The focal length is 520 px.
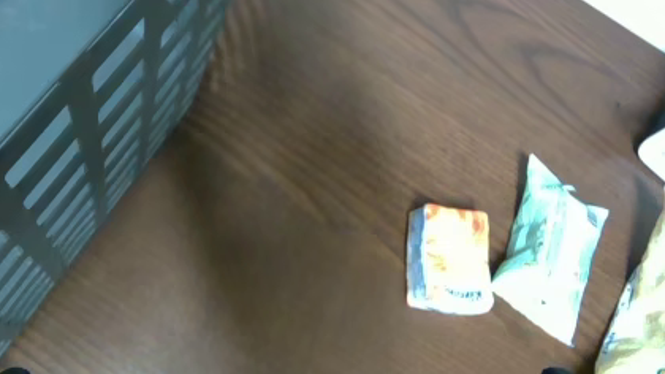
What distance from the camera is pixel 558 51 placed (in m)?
0.512

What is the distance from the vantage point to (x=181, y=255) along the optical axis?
0.338 meters

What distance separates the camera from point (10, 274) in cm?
17.1

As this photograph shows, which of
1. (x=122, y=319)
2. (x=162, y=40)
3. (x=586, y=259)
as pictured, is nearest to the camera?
(x=162, y=40)

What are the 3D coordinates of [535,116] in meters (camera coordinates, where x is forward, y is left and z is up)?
(0.476, -0.177, 0.061)

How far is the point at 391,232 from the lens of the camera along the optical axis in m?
0.394

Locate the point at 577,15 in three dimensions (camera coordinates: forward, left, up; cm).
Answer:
(53.7, -23.7, 16.7)

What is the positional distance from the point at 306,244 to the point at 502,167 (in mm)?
187

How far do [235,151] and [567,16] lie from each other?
1.193ft

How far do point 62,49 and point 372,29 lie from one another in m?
0.394

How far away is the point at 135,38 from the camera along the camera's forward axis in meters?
0.147

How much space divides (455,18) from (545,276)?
0.245 m

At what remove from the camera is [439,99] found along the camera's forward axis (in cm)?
45.0

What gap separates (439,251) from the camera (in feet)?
1.217

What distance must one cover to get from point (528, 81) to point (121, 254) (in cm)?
37.9

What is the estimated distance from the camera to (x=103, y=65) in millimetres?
136

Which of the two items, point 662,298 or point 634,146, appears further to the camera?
point 634,146

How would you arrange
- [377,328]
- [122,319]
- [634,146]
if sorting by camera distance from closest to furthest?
1. [122,319]
2. [377,328]
3. [634,146]

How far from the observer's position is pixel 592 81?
1.684 feet

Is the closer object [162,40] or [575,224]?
[162,40]

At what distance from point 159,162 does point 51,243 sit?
0.157 meters

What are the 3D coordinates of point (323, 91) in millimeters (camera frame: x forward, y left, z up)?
(417, 8, 76)

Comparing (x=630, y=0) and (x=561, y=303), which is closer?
(x=561, y=303)
